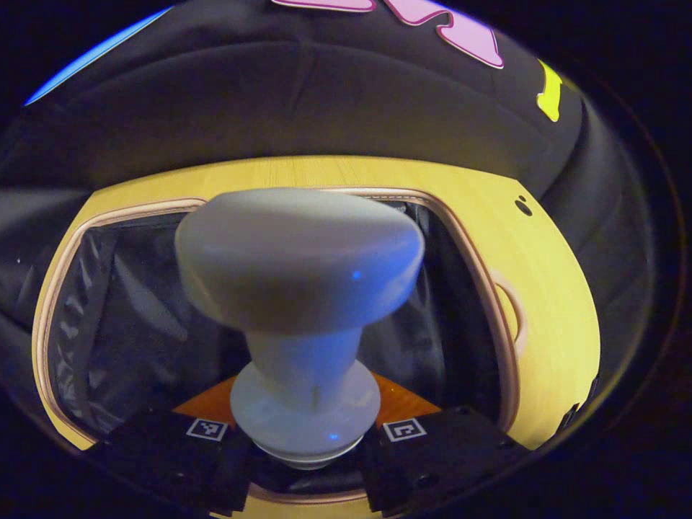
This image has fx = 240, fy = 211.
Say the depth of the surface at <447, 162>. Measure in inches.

Roughly 17.1 in.

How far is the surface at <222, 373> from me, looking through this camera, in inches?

Roughly 5.3 in.

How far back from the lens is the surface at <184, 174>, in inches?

Roughly 12.3 in.

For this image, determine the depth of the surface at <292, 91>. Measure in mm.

Roughly 223 mm.

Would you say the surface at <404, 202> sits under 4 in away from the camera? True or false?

False.

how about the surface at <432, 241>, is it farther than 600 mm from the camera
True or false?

False.

